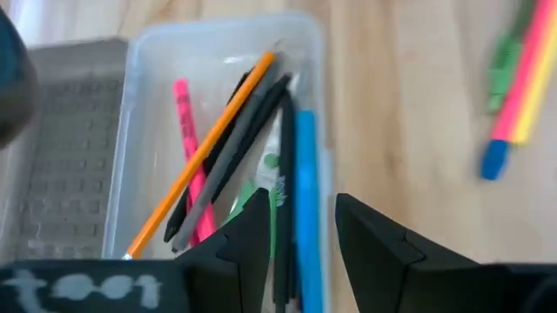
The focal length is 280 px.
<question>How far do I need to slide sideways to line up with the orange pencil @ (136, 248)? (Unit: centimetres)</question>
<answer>9.4cm to the left</answer>
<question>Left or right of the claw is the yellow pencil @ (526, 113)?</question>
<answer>Right</answer>
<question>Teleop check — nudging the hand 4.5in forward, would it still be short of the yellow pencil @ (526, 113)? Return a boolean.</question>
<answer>False</answer>
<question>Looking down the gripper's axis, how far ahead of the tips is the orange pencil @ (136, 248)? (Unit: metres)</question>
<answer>0.038m</answer>
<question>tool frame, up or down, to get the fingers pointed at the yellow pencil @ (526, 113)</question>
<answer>Up</answer>
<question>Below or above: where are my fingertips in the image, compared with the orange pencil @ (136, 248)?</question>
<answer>Above</answer>
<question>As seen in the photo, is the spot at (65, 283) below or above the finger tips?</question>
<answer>Below</answer>
